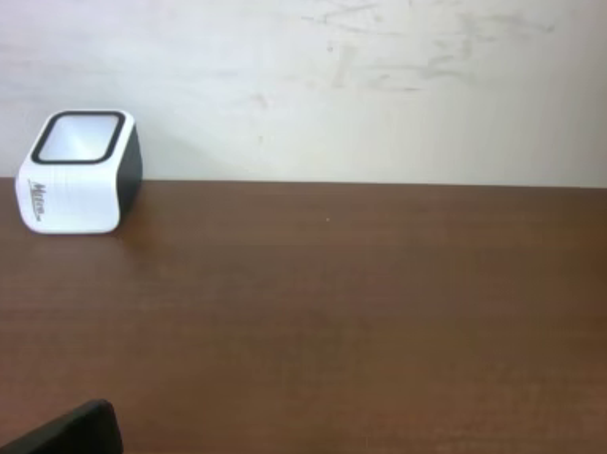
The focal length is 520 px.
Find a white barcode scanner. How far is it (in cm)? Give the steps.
Pixel: (80, 173)
Edge pixels: (19, 172), (141, 172)
Span in the image = 141 - 19 = 122 px
True span: about 11.4 cm
Distance from the camera = focal length * true span / span in the image = 520 * 11.4 / 122 = 48.6 cm
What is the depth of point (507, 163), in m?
0.631
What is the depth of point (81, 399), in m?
0.317
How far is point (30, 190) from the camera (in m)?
0.470
